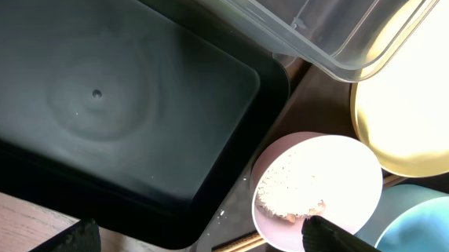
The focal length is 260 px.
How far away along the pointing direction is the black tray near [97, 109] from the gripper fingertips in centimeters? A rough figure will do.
14 centimetres

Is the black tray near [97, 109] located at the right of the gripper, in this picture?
No

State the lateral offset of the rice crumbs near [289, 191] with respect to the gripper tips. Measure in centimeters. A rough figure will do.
9 centimetres right

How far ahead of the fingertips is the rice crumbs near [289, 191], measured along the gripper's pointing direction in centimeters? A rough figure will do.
14 centimetres

